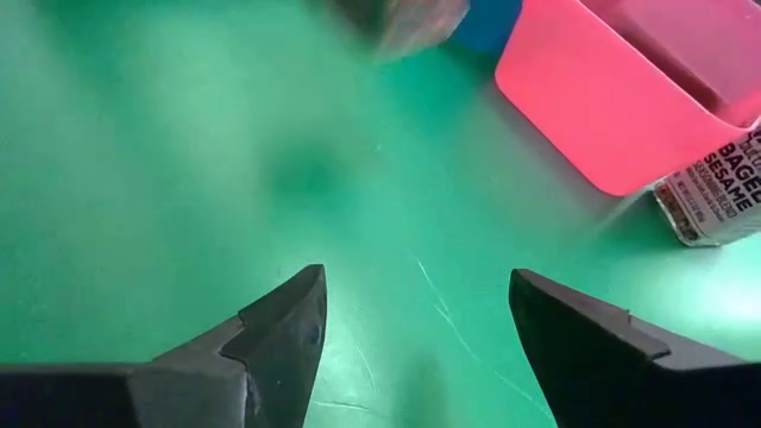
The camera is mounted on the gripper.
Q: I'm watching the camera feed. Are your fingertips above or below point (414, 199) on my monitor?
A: Below.
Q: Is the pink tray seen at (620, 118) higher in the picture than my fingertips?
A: Yes.
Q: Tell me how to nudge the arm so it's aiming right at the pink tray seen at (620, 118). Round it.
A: 11 cm to the right and 3 cm up.
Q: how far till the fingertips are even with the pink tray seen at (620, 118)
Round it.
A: 10 cm.
